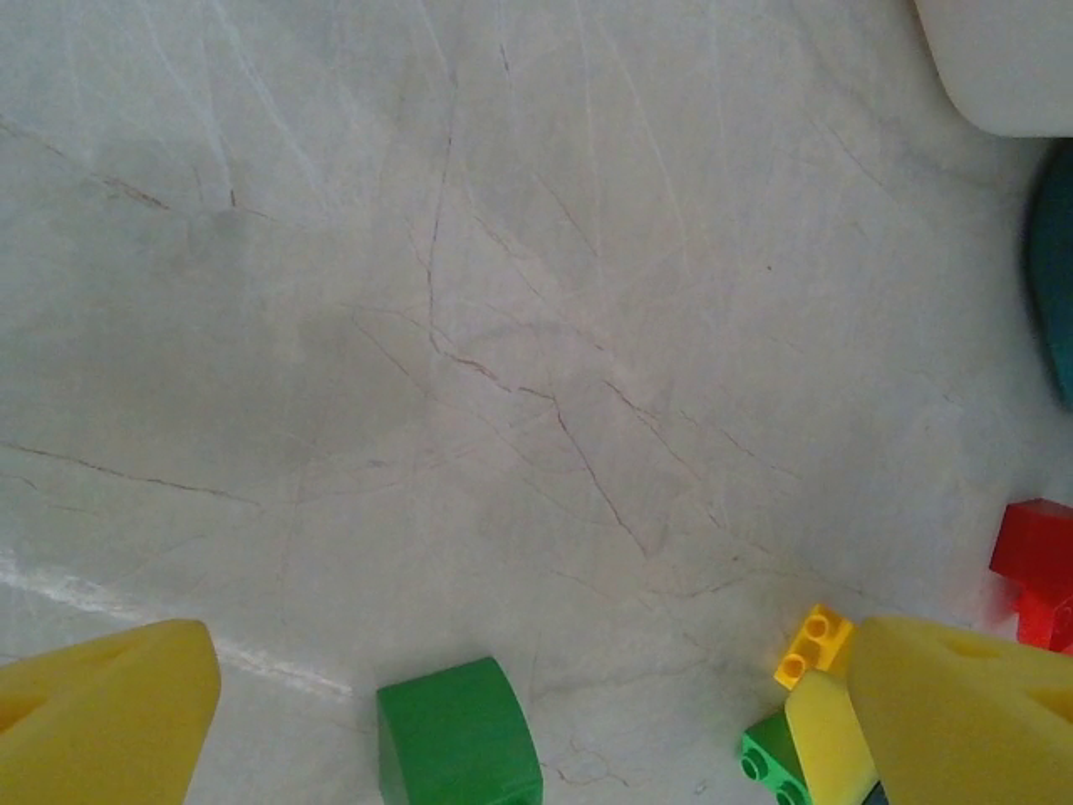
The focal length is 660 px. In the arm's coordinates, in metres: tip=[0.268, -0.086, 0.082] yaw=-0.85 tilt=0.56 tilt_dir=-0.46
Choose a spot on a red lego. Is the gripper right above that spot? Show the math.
Red lego: pixel (1038, 562)
Where the gripper would land: (382, 500)
Error right in the picture ≈ 0.279 m
Error up in the picture ≈ -0.081 m
Picture right, in the arm's axes = (cos(yaw), sin(yaw)) = (cos(-0.85), sin(-0.85)) = (0.660, -0.751)
Picture up, in the arm's axes = (-sin(yaw), cos(yaw)) = (0.751, 0.660)
Move = error right × picture right + error up × picture up = 0.279 × (0.660, -0.751) + (-0.081) × (0.751, 0.660) = (0.123, -0.263) m
New position = tip + move = (0.268, -0.086) + (0.123, -0.263) = (0.391, -0.349) m
Distance to move = √(0.123² + (-0.263)²) = 0.290 m
Lined up (within 0.02 m)? 0.290 ≥ 0.02, so no
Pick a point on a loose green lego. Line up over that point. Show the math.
Loose green lego: pixel (458, 735)
Where the gripper would land: (382, 500)
Error right in the picture ≈ 0.010 m
Error up in the picture ≈ -0.055 m
Picture right, in the arm's axes = (cos(yaw), sin(yaw)) = (cos(-0.85), sin(-0.85)) = (0.660, -0.751)
Picture up, in the arm's axes = (-sin(yaw), cos(yaw)) = (0.751, 0.660)
Move = error right × picture right + error up × picture up = 0.010 × (0.660, -0.751) + (-0.055) × (0.751, 0.660) = (-0.035, -0.044) m
New position = tip + move = (0.268, -0.086) + (-0.035, -0.044) = (0.233, -0.130) m
Distance to move = √((-0.035)² + (-0.044)²) = 0.056 m
Lined up already (within 0.02 m)? 0.056 ≥ 0.02, so no
